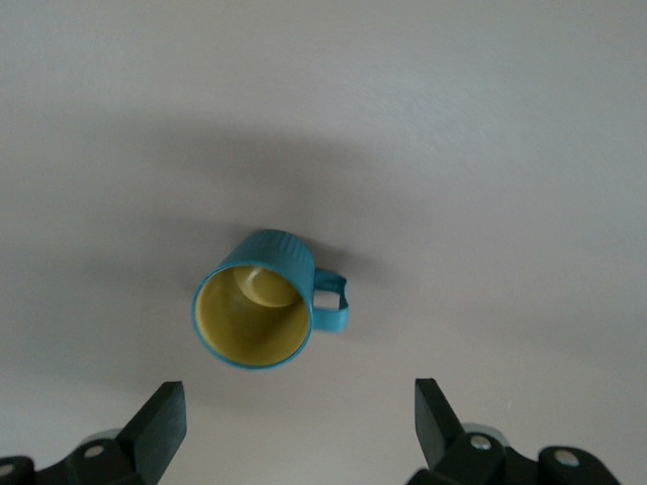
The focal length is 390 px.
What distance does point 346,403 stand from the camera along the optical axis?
0.390 meters

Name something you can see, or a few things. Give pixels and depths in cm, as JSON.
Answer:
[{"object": "cup", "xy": [258, 303], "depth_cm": 35.8}]

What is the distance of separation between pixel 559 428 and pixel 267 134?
0.395m

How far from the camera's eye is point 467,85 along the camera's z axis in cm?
30.3

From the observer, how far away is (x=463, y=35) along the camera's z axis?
0.294m

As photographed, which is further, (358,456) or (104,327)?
(358,456)

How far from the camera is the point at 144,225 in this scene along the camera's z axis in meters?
0.350

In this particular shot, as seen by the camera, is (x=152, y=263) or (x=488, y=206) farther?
(x=152, y=263)

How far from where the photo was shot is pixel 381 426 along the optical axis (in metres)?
0.395

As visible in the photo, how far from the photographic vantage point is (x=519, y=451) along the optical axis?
39.4cm

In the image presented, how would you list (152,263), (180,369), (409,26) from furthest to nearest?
(180,369)
(152,263)
(409,26)

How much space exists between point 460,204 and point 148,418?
0.924 ft

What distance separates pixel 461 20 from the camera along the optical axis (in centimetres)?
29.1

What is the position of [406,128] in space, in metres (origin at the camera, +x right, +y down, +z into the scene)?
(0.065, -0.093, 0.315)

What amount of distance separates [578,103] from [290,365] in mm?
334

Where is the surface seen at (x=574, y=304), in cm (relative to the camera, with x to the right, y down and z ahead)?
(22.3, 5.4, 34.7)

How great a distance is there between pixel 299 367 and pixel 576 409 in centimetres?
27.2

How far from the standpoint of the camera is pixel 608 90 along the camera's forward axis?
0.978ft
